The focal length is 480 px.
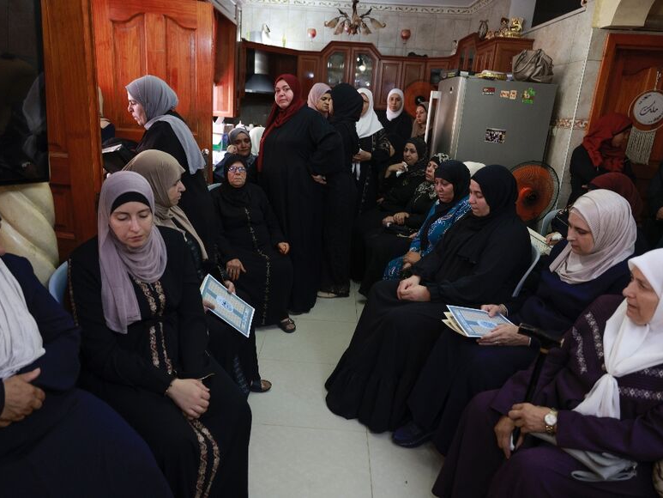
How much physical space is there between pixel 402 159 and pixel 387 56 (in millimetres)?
3304

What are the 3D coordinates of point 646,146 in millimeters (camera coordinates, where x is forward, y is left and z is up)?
(3951, -2552, 831)

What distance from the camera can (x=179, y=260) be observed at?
175cm

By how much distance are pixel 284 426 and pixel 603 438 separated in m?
1.35

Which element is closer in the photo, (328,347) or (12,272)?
(12,272)

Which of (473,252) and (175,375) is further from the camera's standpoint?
(473,252)

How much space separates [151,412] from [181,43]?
308 centimetres

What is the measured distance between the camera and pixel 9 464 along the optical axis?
3.85ft

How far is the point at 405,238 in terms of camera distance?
3.63 m

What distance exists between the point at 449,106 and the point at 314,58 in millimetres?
3610

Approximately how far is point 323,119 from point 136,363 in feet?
7.49

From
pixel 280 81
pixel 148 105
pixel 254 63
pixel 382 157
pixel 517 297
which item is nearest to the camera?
pixel 517 297

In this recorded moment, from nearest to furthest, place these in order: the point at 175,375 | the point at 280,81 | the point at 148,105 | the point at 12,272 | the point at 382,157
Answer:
the point at 12,272 < the point at 175,375 < the point at 148,105 < the point at 280,81 < the point at 382,157

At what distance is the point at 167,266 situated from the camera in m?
1.72

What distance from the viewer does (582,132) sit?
12.6 feet

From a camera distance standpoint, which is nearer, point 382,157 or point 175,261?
point 175,261

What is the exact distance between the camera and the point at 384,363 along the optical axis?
2.23 m

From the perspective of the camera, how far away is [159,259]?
1.67 meters

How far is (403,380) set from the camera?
2215 mm

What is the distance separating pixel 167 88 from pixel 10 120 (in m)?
1.23

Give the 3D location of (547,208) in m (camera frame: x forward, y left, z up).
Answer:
(3.78, -1.68, 0.32)

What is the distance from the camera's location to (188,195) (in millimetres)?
2583

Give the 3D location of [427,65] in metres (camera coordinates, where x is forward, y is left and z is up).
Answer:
(7.09, -1.41, 2.69)
